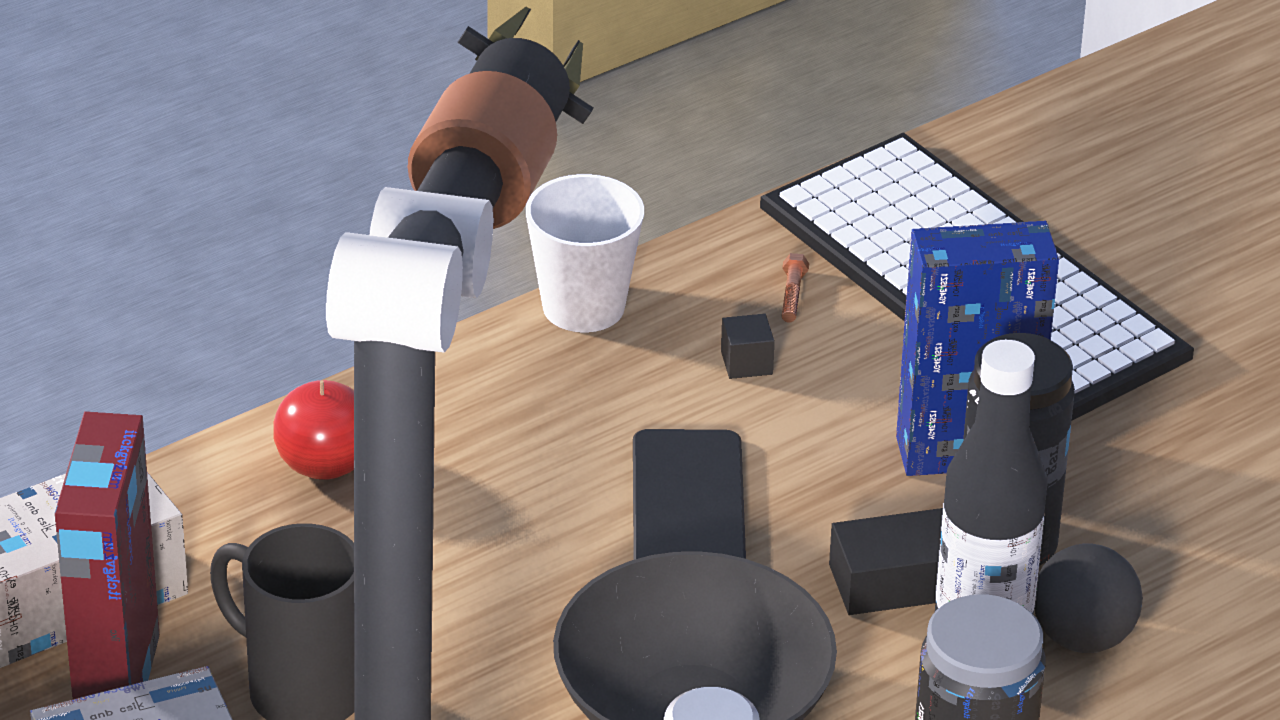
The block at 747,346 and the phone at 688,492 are 0.13 m apart.
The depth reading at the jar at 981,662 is 2.31 m.
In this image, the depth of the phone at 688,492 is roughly 2.61 m.
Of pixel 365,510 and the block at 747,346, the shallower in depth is pixel 365,510.
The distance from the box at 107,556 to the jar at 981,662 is 0.50 m.
